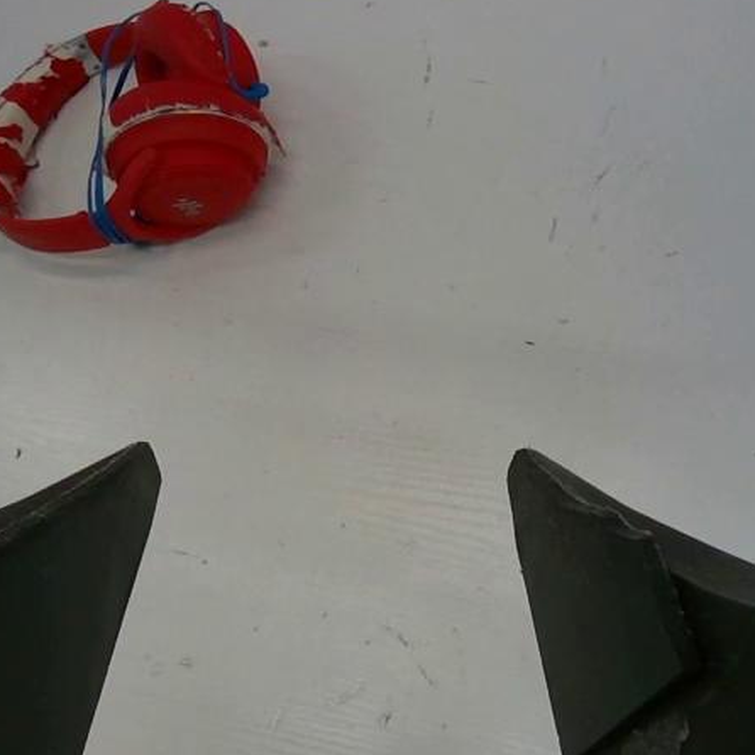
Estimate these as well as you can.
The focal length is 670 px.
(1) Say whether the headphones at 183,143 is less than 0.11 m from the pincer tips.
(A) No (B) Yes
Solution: (A)
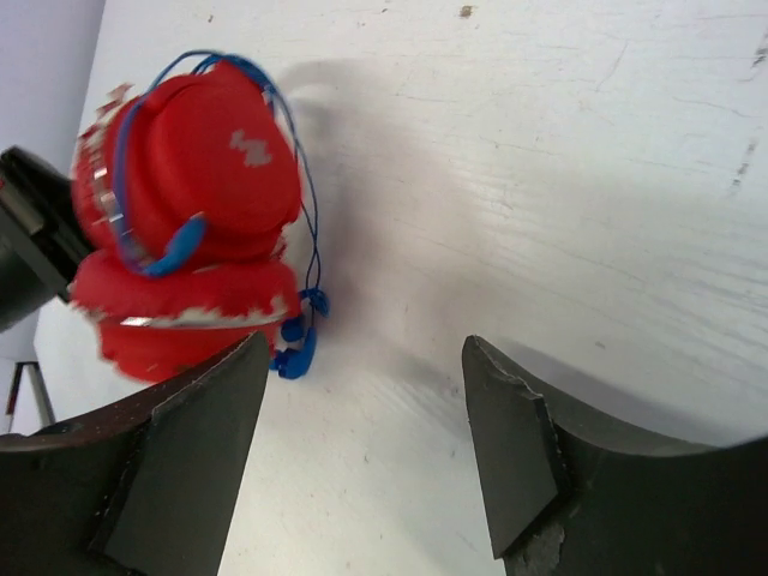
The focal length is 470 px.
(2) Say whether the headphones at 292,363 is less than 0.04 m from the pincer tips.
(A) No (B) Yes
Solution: (A)
